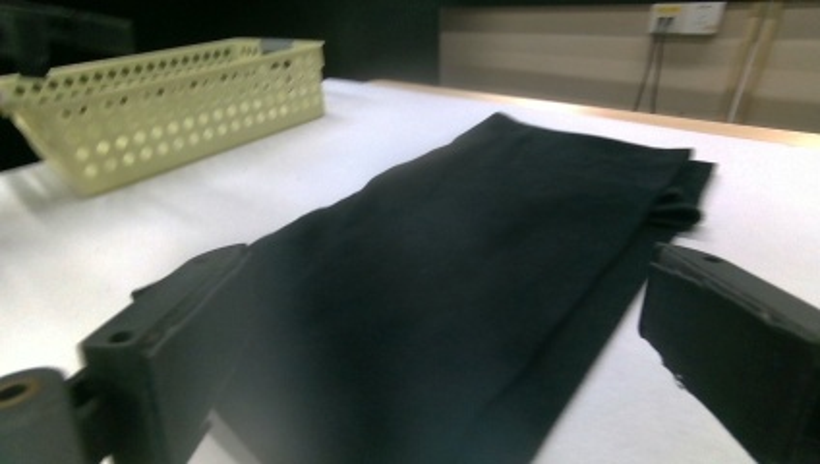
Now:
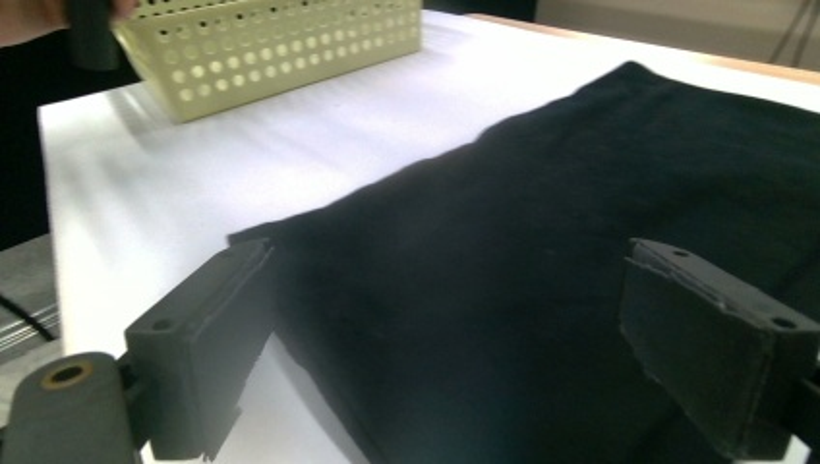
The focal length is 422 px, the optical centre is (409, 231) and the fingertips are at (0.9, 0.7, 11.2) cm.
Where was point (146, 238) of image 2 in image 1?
[52, 306]
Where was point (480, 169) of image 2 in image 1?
[367, 211]
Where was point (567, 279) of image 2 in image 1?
[438, 292]
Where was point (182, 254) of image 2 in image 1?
[88, 316]
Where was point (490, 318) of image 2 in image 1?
[372, 332]
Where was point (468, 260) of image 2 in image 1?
[355, 286]
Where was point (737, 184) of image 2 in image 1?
[573, 202]
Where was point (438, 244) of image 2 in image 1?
[329, 277]
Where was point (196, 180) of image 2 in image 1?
[104, 248]
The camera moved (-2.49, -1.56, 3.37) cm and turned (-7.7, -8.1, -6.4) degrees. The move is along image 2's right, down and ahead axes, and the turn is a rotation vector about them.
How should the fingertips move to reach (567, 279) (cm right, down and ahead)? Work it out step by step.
In image 1: (438, 292)
Lens distortion: small
With the camera's turn undone = (438, 292) rotated by (7.7, 8.1, 6.4) degrees = (494, 242)
Parallax in x = 494 - 567 = -73 px
Pixels from centre = 494 - 409 = 85 px
Depth = (focal length * move right - pixels from centre * move ahead) / parallax = (422 * (-2.49) - 85 * 3.37) / (-73) = (-1050.78 - 286.45) / (-73) = -1337.23 / (-73) = 18.3 cm
Right of the camera = (x - centre x) * depth / focal length = (567 - 409) * 18.3 / 422 = 6.9 cm
Down from the camera = (y - centre y) * depth / focal length = (279 - 231) * 18.3 / 422 = 2.1 cm
From the fingertips = (right, down, depth) - fingertips = (6.9, 2.1, 18.3) - (0.9, 0.7, 11.2) = (6.0, 1.4, 7.1) cm
If I closed now, would that point be between the fingertips? no
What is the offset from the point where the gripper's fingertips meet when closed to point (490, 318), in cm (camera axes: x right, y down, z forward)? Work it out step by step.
In image 1: (372, 332)
Lens distortion: small
With the camera's turn undone = (372, 332) rotated by (7.7, 8.1, 6.4) degrees = (424, 272)
Parallax in x = 424 - 490 = -66 px
Pixels from centre = 424 - 409 = 15 px
Depth = (focal length * move right - pixels from centre * move ahead) / parallax = (422 * (-2.49) - 15 * 3.37) / (-66) = (-1050.78 - 50.55) / (-66) = -1101.33 / (-66) = 16.7 cm
Right of the camera = (x - centre x) * depth / focal length = (490 - 409) * 16.7 / 422 = 3.2 cm
Down from the camera = (y - centre y) * depth / focal length = (318 - 231) * 16.7 / 422 = 3.4 cm
From the fingertips = (right, down, depth) - fingertips = (3.2, 3.4, 16.7) - (0.9, 0.7, 11.2) = (2.3, 2.7, 5.5) cm
If I closed now, would that point be between the fingertips? no
